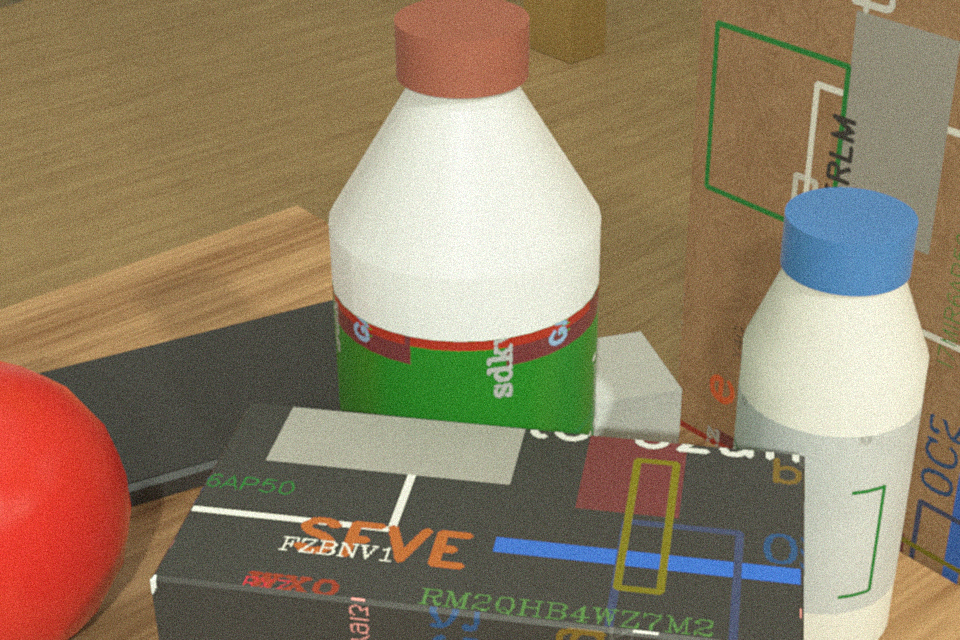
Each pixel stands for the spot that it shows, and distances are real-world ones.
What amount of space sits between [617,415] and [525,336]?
9.8 cm

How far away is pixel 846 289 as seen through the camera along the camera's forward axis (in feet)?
1.154

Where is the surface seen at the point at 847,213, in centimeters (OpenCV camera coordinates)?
(8.4, -2.4, 35.9)

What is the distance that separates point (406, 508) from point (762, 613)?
0.077m

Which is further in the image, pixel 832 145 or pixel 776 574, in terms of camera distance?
pixel 832 145

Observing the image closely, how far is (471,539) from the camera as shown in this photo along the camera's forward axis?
12.51 inches

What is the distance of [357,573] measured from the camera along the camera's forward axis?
30.9 cm

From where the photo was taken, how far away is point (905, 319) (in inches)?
14.18

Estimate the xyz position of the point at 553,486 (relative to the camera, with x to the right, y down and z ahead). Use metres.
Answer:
(0.016, 0.035, 0.333)

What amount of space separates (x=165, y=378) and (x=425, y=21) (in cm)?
19.9

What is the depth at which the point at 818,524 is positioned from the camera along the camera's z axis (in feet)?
1.234

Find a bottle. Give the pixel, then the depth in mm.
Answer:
(841, 395), 358 mm

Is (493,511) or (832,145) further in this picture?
(832,145)

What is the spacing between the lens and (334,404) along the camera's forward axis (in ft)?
1.598

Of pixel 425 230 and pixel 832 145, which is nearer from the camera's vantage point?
pixel 425 230

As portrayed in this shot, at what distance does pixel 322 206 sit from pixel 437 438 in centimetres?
218.9

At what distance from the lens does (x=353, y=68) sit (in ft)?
9.991

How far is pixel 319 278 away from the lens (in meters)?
0.576
